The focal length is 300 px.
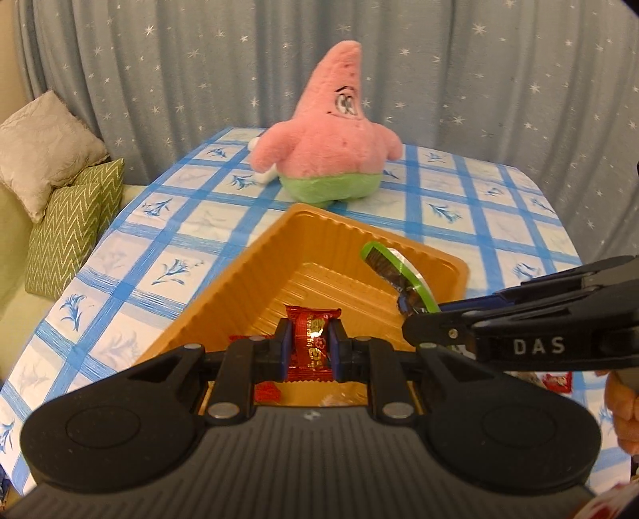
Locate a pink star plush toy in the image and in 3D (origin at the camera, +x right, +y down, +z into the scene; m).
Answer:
(331, 132), at (0.026, -0.157, 0.366)

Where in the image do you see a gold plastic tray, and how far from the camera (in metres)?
(247, 276), 0.293 metres

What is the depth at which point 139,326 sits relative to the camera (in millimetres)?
299

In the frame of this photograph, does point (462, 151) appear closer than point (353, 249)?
No

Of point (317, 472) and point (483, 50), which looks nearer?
point (317, 472)

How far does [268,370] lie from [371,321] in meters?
0.230

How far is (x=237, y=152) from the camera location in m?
0.611

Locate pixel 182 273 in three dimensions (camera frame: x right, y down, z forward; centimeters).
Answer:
(-16.8, 2.6, 36.0)

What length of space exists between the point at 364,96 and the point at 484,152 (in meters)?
0.347

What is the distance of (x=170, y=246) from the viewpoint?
1.294ft

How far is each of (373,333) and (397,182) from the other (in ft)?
1.048

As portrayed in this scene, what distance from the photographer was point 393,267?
17.4 centimetres

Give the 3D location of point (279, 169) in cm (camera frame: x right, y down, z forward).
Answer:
(-4.6, -12.0, 41.2)

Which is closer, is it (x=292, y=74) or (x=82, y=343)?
(x=82, y=343)

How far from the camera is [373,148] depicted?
387mm

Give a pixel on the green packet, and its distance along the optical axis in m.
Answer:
(393, 276), 0.175 m

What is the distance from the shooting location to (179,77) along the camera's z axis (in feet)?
2.263

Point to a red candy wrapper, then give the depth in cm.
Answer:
[313, 339], 14.2 cm

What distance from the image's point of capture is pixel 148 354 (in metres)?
0.209

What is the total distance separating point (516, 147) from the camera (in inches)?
23.66

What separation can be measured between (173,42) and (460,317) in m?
0.907
